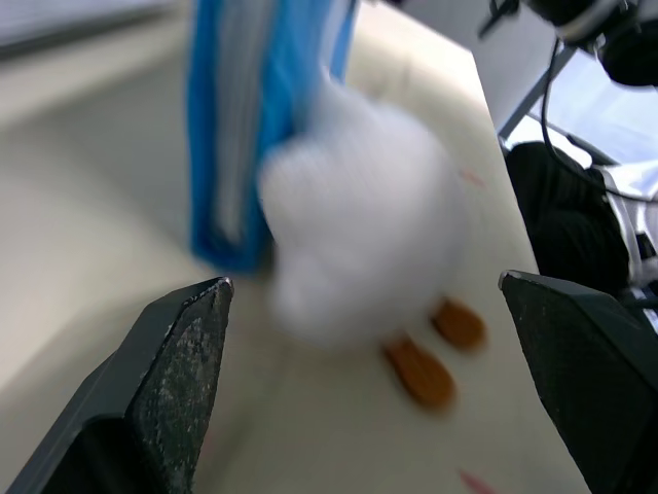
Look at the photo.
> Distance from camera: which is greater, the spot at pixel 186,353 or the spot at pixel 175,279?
the spot at pixel 175,279
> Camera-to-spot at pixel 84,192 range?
12.8 cm
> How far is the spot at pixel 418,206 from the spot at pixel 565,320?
4.3 cm
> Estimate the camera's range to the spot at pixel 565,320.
7.5 cm
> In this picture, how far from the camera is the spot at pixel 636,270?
84.4 cm
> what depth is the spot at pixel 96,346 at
9.7 cm
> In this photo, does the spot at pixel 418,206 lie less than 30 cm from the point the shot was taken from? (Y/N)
Y
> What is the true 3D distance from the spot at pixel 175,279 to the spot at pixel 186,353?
5.2 cm
